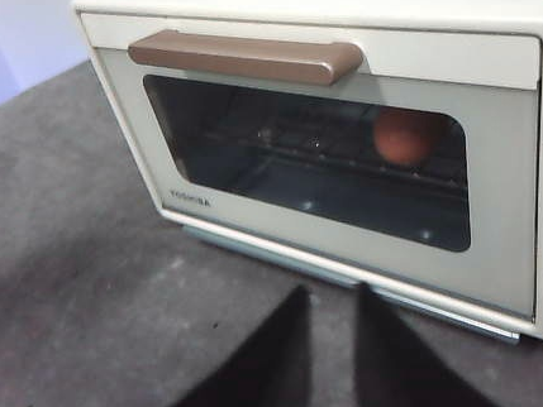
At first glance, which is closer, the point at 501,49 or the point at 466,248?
the point at 501,49

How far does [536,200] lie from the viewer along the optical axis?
252mm

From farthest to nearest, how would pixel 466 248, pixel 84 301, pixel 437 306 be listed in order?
pixel 84 301 > pixel 437 306 > pixel 466 248

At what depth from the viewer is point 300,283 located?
412mm

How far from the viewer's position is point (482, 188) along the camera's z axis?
0.267 metres

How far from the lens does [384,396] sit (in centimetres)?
8.5

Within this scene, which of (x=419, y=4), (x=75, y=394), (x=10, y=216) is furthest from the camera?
(x=10, y=216)

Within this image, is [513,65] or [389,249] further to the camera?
[389,249]

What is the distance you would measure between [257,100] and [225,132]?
38mm

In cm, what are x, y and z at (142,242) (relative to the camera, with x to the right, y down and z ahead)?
(-10.7, 3.2, 49.4)

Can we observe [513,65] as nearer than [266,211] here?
Yes

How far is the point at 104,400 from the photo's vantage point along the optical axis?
14.66 inches

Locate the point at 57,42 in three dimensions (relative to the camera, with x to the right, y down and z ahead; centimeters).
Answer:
(-36.9, -28.2, 102.2)

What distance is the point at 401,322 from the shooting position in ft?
0.325

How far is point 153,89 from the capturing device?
38.6 centimetres

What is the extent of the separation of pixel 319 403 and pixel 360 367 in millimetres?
237

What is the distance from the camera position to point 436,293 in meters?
0.332

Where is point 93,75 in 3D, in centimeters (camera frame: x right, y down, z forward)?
(-25.5, -18.6, 84.4)

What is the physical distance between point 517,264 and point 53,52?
0.961 m

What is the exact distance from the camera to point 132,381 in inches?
14.93

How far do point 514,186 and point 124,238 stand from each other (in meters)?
0.345

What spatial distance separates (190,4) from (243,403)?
0.270 metres
